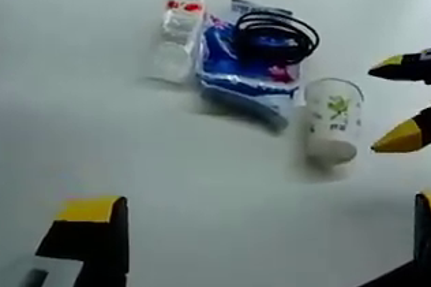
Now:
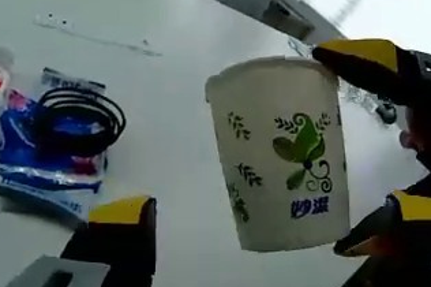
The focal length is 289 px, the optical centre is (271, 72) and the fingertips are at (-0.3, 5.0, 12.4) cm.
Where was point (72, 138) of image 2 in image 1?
[272, 51]
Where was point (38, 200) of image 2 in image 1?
[247, 101]
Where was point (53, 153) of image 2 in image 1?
[253, 65]
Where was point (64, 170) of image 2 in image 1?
[264, 78]
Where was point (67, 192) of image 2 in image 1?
[267, 96]
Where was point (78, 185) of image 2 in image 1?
[277, 90]
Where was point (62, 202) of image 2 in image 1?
[265, 104]
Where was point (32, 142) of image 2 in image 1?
[234, 55]
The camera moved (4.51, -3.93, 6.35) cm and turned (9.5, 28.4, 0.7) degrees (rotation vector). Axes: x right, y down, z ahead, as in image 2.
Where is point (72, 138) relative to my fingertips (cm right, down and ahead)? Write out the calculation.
Match in image 1: (272, 51)
Lens distortion: too large to triangulate
Depth by eye ≈ 24.4 cm
Right of the camera ≈ -20.8 cm
Down from the camera ≈ 6.9 cm
Offset = (right, down, depth) - fingertips = (-20.8, 6.9, 24.4) - (-0.3, 5.0, 12.4) = (-20.5, 1.9, 12.0) cm
Is that point where the fingertips would close? no
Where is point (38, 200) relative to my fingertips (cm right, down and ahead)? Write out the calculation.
Match in image 1: (247, 101)
Lens distortion: too large to triangulate
Depth by eye ≈ 17.9 cm
Right of the camera ≈ -21.3 cm
Down from the camera ≈ 11.7 cm
Offset = (right, down, depth) - fingertips = (-21.3, 11.7, 17.9) - (-0.3, 5.0, 12.4) = (-21.0, 6.7, 5.5) cm
Is that point where the fingertips would close? no
